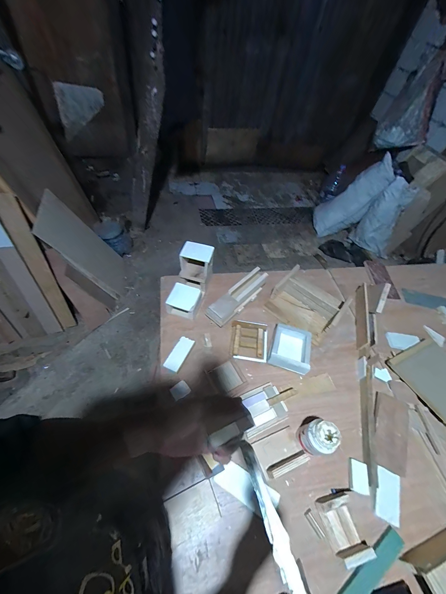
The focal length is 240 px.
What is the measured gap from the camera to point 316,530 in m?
0.58

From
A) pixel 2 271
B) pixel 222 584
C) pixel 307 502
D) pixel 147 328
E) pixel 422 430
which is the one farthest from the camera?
pixel 147 328

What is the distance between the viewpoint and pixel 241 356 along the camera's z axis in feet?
2.62

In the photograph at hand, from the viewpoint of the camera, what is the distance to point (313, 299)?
3.118ft

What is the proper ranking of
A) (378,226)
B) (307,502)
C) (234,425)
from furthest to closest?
(378,226), (307,502), (234,425)

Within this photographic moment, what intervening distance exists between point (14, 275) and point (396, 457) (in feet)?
5.69

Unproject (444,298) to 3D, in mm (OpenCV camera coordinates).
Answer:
(1008, 9, 1081)

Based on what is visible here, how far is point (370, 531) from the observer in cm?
59.1

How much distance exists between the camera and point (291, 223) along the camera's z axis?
255.7 cm

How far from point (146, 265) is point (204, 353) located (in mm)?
1281

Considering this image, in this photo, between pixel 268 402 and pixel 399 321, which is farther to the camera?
pixel 399 321

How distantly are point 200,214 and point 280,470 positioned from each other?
7.401 ft

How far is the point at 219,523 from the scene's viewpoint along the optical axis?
1.881 feet

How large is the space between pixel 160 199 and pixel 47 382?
1865mm

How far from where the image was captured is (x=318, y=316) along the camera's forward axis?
95.2 centimetres

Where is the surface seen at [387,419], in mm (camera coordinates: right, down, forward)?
(508, 380, 731)

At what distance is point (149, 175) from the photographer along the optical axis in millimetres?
1646

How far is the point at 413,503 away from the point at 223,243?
187.1 cm

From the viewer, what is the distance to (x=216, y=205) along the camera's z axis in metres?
2.51

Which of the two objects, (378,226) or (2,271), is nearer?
(2,271)

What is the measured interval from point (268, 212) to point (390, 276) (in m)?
1.72

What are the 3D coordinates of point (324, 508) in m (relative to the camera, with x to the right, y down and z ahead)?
(0.248, 0.516, 0.578)

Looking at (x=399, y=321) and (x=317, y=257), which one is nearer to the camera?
(x=399, y=321)
